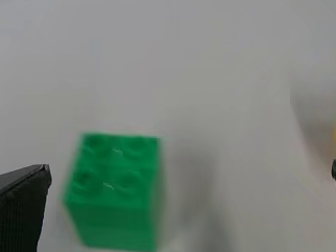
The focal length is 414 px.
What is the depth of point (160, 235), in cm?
16.7
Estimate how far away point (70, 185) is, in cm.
14.9
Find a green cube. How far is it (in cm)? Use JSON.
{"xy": [114, 190], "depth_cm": 14.4}
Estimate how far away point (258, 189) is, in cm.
17.6
